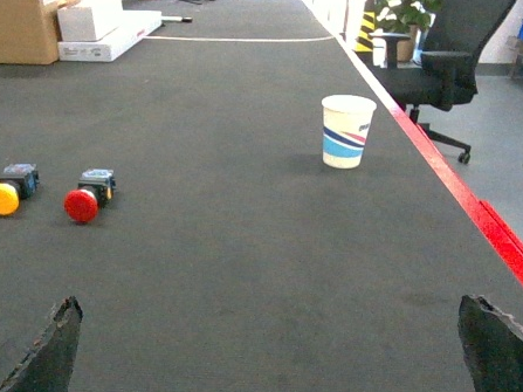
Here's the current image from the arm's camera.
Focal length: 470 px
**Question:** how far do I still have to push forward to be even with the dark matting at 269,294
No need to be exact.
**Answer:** 268 mm

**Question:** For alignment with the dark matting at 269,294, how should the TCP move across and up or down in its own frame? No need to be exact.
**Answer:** 29 mm right, then 220 mm down

